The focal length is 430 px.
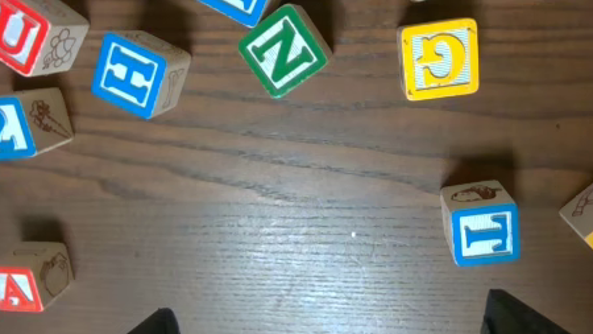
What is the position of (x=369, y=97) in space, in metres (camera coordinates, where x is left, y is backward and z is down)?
(-0.037, -0.213, -0.035)

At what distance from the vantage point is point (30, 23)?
7.67 inches

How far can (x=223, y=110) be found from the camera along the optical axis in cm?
22.6

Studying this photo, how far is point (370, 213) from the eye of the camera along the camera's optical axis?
9.15 inches

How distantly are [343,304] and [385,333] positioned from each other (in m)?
0.033

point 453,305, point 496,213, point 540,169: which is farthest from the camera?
point 453,305

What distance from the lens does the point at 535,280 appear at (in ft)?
0.757

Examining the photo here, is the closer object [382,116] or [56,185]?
[382,116]

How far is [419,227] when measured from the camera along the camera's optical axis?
0.231 m

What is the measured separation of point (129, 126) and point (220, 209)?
67 millimetres

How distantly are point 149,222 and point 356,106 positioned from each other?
138 mm

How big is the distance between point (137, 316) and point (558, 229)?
10.14 inches

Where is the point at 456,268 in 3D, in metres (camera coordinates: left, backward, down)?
(-0.091, -0.235, 0.057)

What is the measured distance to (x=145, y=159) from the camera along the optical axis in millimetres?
242

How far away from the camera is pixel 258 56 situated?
0.605 feet

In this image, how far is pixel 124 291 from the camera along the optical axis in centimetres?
27.4

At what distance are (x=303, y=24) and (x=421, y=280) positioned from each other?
155mm

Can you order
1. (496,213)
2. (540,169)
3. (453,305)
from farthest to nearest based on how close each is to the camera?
(453,305) → (540,169) → (496,213)

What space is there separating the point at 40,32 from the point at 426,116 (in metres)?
0.183

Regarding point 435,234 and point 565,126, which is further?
point 435,234

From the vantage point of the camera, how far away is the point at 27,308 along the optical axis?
251 mm

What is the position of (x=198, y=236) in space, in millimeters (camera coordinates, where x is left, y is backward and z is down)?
(57, -253, 41)
